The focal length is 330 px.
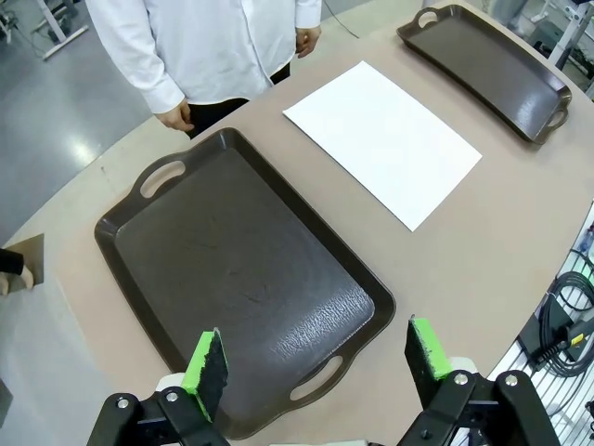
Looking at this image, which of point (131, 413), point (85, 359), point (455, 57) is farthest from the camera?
point (85, 359)

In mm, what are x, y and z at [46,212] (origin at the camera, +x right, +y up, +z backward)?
(-1342, 139, -1403)

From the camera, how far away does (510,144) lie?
1.756ft

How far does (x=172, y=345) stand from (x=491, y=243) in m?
0.502

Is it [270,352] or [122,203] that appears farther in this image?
[122,203]

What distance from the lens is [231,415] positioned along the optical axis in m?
0.398

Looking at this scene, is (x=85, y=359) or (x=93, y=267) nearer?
(x=93, y=267)

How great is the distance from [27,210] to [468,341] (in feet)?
6.706

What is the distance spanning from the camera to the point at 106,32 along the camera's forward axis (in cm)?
44.6

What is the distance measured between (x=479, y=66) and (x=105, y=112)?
1.849 metres

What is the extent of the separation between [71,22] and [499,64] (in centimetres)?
326.5

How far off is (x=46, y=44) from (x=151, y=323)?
10.294ft

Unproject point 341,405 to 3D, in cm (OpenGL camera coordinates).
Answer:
(5.2, -22.0, -40.3)

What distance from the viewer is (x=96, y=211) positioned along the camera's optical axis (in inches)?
54.95

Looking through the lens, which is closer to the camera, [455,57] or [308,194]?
[308,194]

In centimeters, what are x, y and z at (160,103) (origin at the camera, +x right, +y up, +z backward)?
(-28.4, 27.1, -59.5)

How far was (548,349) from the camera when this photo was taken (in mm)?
511

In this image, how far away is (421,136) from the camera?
0.537 meters

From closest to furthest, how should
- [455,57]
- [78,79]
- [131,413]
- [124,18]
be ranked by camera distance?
[131,413]
[124,18]
[455,57]
[78,79]

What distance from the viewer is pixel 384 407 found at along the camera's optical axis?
15.73 inches

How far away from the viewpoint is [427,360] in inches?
4.13

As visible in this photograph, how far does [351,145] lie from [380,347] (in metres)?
0.317

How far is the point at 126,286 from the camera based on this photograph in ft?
1.434
